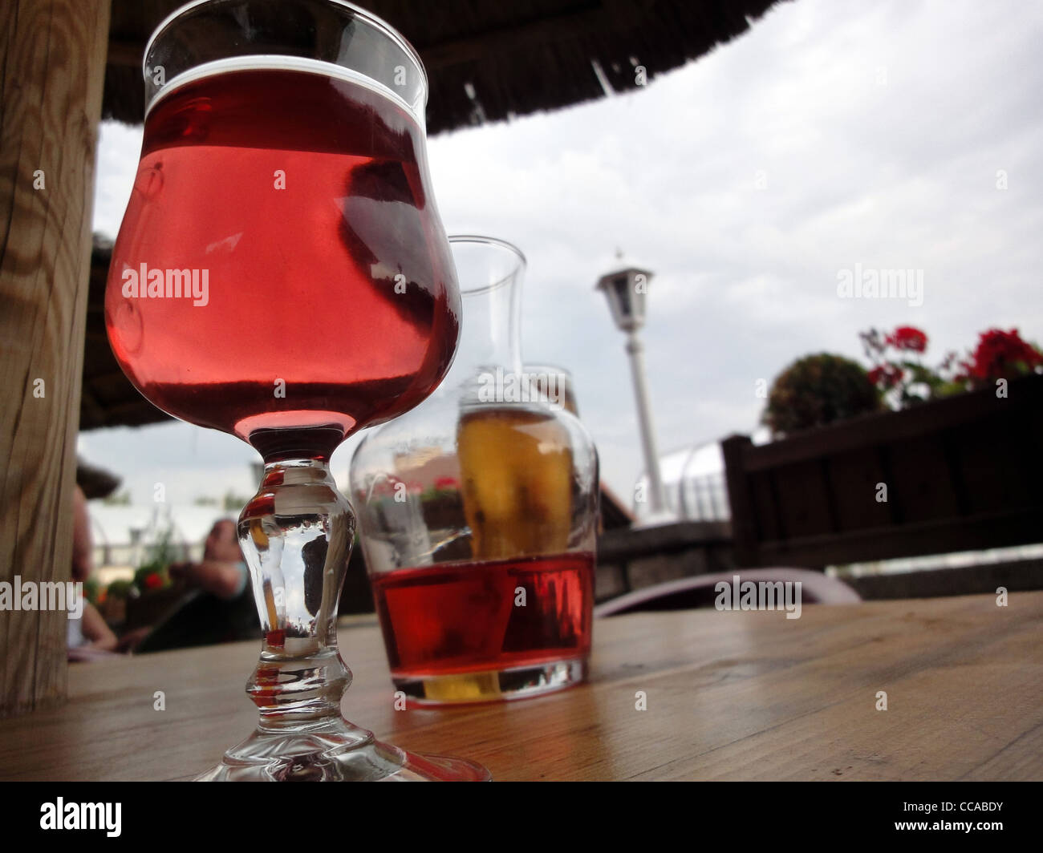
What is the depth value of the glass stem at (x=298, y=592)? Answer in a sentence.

From the lens, the glass stem at (x=298, y=592) is about 9.2 inches away.

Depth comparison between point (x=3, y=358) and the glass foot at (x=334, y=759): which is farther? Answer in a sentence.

Between the glass foot at (x=334, y=759) and point (x=3, y=358), the one that lies farther from the camera is point (x=3, y=358).

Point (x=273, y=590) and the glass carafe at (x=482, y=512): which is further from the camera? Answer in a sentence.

In terms of distance to the camera, between point (x=273, y=590) and the glass carafe at (x=482, y=512) the larger belongs to the glass carafe at (x=482, y=512).

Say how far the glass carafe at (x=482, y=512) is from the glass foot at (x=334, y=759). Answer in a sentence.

The glass carafe at (x=482, y=512) and the glass foot at (x=334, y=759) are 6.1 inches apart.

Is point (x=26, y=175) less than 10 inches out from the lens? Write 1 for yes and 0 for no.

0

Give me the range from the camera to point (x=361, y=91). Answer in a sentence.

The photo places point (x=361, y=91) at a depth of 10.4 inches.

